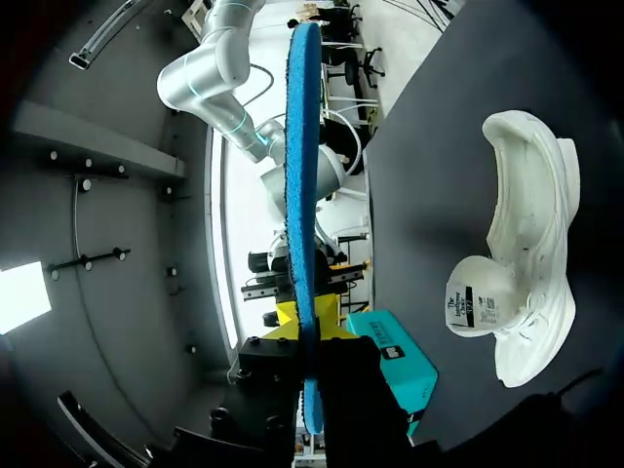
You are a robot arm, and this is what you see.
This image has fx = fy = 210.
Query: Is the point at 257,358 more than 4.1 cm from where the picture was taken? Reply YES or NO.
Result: YES.
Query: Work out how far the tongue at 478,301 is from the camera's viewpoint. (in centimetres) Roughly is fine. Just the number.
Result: 12
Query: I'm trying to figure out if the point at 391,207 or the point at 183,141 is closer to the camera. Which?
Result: point at 391,207
